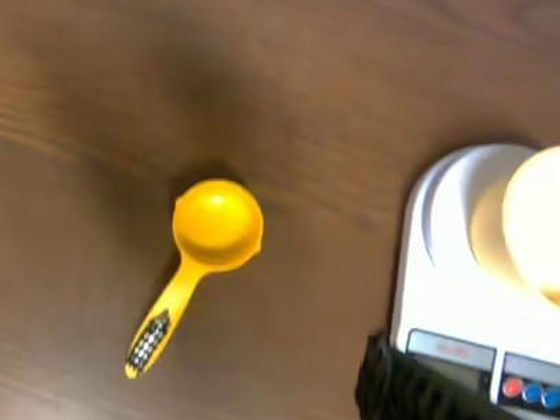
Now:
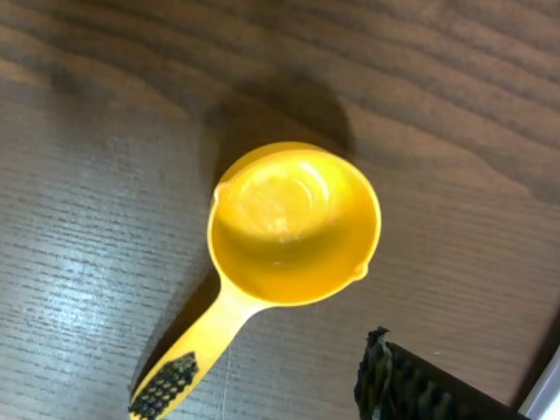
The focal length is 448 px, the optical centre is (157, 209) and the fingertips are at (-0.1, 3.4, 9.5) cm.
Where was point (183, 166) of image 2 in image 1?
[157, 207]
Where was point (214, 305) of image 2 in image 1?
[178, 273]
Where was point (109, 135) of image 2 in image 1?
[114, 189]
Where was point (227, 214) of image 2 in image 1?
[183, 217]
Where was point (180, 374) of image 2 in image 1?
[159, 328]
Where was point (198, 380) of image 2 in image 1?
[171, 331]
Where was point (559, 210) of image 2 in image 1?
[368, 232]
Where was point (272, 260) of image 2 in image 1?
[209, 244]
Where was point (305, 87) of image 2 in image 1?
[219, 167]
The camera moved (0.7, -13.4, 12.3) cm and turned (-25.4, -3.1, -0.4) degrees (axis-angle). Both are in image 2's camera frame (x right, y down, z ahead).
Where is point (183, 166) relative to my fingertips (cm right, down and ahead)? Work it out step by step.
Match in image 1: (157, 207)
Lens distortion: small
Without the rotation = (157, 207) rotated by (25.4, 3.1, 0.4) degrees = (184, -6)
Parallax in y = -6 − 166 = -172 px
Pixels from centre = -6 − 209 = -215 px
Depth = (focal length × move down − pixels from centre × move ahead) ÷ parallax = (448 × (-13.4) − (-215) × 12.3) ÷ (-172) = (-6003.2 − (-2644.5)) ÷ (-172) = -3358.7 ÷ (-172) = 19.5 cm
Right of the camera = (x − centre x) × depth ÷ focal length = (183 − 157) × 19.5 ÷ 448 = 1.1 cm
Down from the camera = (y − centre y) × depth ÷ focal length = (166 − 209) × 19.5 ÷ 448 = -1.9 cm
From the fingertips = (right, down, depth) − fingertips = (1.1, -1.9, 19.5) − (-0.1, 3.4, 9.5) = (1.2, -5.3, 10.0) cm
Between the fingers? no
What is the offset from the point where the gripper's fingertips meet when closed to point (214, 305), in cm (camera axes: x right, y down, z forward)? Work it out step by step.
Match in image 1: (178, 273)
Lens distortion: small
Without the rotation = (178, 273) rotated by (25.4, 3.1, 0.4) degrees = (204, 70)
Parallax in y = 70 − 305 = -235 px
Pixels from centre = 70 − 209 = -139 px
Depth = (focal length × move down − pixels from centre × move ahead) ÷ parallax = (448 × (-13.4) − (-139) × 12.3) ÷ (-235) = (-6003.2 − (-1709.7)) ÷ (-235) = -4293.5 ÷ (-235) = 18.3 cm
Right of the camera = (x − centre x) × depth ÷ focal length = (214 − 157) × 18.3 ÷ 448 = 2.3 cm
Down from the camera = (y − centre y) × depth ÷ focal length = (305 − 209) × 18.3 ÷ 448 = 3.9 cm
From the fingertips = (right, down, depth) − fingertips = (2.3, 3.9, 18.3) − (-0.1, 3.4, 9.5) = (2.4, 0.5, 8.8) cm
Between the fingers? no
